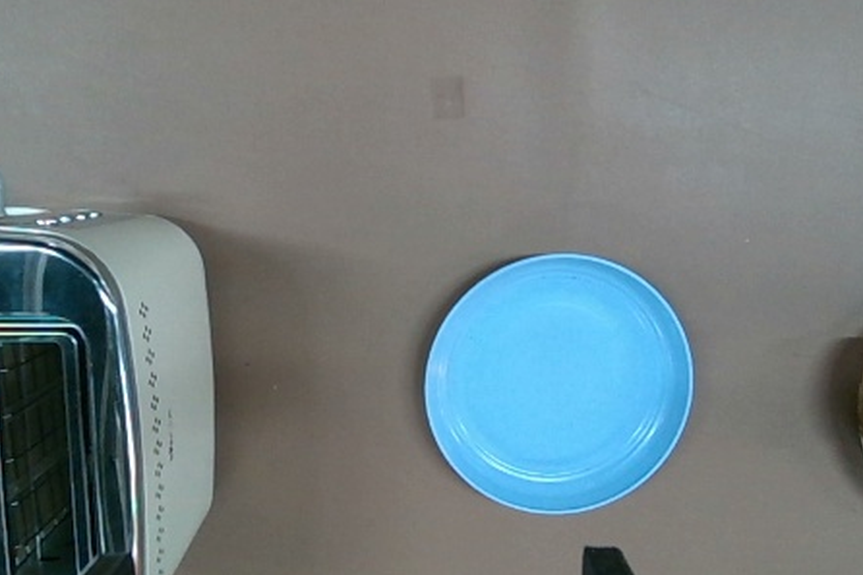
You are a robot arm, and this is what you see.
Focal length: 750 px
Prompt: Splitting the image down the middle and listing items per half, on which half's list, right or left, does the toaster appear?
Response: Left

Prompt: Which side of the toaster is its near side to the gripper, left or right, as the camera sees it?
Response: Right

